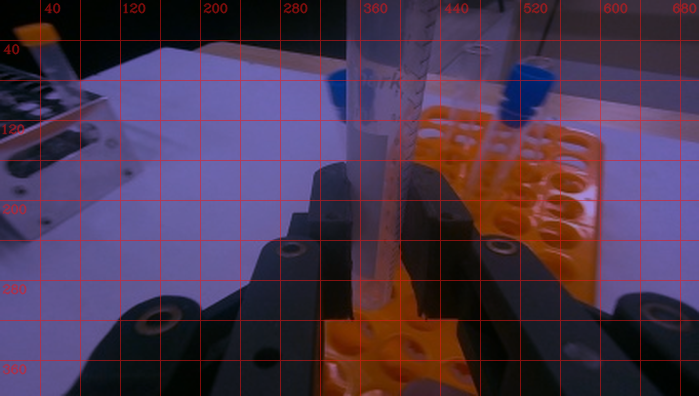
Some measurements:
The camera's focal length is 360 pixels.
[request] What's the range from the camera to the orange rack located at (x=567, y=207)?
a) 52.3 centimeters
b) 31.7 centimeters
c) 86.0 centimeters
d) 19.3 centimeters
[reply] d)
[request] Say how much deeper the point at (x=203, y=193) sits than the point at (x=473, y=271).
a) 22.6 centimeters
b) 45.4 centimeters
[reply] a)
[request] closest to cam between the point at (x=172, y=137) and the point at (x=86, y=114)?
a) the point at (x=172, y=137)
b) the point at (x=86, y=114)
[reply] b)
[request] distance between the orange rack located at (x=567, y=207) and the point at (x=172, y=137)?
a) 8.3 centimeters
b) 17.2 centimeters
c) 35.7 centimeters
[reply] c)
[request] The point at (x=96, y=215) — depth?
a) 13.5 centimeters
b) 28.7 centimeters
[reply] b)
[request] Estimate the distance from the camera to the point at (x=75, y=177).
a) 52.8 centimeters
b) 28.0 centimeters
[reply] b)
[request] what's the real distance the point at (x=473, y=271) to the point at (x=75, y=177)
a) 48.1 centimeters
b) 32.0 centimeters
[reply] b)
